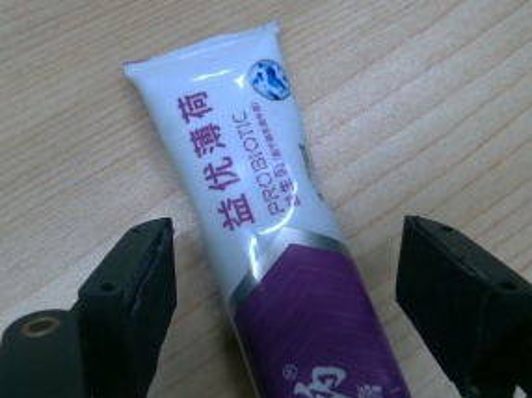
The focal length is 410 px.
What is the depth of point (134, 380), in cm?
6.7
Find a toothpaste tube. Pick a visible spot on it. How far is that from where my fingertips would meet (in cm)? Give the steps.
Where the fingertips would meet: at (280, 250), depth ~ 11.4 cm
Toothpaste tube: at (214, 86), depth ~ 10.8 cm
Forward = object depth - fingertip depth = 10.8 - 11.4 = -0.6 cm
Right of the fingertips ~ -1.8 cm
Down from the fingertips ~ -4.4 cm
Straight-line distance = sqrt(forward**2 + right**2 + down**2) = sqrt((-0.6)**2 + (-1.8)**2 + (-4.4)**2) = 4.8 cm
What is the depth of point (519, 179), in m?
0.12
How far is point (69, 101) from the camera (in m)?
0.12
